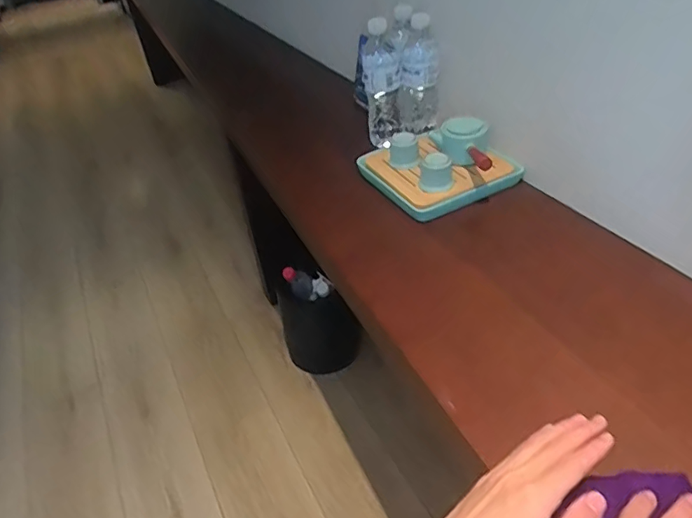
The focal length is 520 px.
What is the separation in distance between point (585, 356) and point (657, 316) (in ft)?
0.385

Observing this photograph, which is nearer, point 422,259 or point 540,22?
point 422,259

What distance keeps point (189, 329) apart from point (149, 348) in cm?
13.9

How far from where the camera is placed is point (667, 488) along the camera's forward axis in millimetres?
434

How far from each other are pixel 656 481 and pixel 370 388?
1.016m

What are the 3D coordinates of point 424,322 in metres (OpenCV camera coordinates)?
(0.093, 0.075, 0.620)

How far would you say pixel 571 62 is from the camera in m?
0.814

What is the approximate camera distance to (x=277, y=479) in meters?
1.380

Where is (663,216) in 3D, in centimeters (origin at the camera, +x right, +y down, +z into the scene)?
(43.9, -5.9, 72.2)

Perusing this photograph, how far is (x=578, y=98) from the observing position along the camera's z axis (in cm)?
80.9

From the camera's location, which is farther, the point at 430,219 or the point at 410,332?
the point at 430,219

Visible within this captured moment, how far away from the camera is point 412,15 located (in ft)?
2.944

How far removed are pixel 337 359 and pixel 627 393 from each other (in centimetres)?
94.5

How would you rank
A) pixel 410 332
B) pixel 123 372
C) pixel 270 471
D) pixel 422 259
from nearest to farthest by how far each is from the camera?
pixel 410 332 < pixel 422 259 < pixel 270 471 < pixel 123 372

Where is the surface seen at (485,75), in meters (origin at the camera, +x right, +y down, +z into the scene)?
(0.235, -0.309, 0.883)

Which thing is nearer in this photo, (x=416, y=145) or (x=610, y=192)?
(x=610, y=192)

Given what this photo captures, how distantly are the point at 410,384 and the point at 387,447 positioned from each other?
178 millimetres

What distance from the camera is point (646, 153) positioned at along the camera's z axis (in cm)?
75.2

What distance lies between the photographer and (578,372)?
0.568m

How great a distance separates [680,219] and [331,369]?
0.951 meters

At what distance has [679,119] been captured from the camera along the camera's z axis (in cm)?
72.9

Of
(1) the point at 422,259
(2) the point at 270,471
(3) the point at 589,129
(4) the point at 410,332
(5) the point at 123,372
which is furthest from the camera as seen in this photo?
(5) the point at 123,372

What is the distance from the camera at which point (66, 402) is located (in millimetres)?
1588
